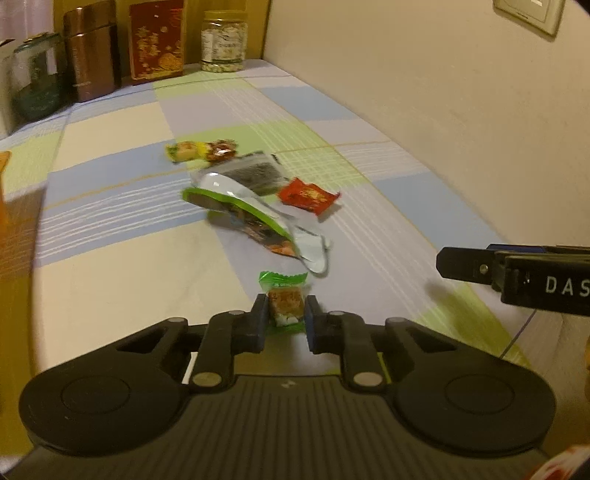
what depth is the red candy at <308, 195> at
[mm] Format: JSON
Answer:
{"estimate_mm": 232}
Give me the depth of the dark packet at <254, 171>. [mm] Format: JSON
Answer:
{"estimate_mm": 239}
Checking: how far is point <291, 270> from my camera right now in mm? Format: JSON
Answer:
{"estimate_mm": 198}
Tell me the distance between the small green-wrapped snack at <284, 300> and the red candy at <308, 195>. [mm] Format: JSON
Answer:
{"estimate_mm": 108}
Judging from the image, how far is the dark packet at <254, 171> from point <291, 270> in mm? Format: JSON
Answer:
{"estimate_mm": 97}
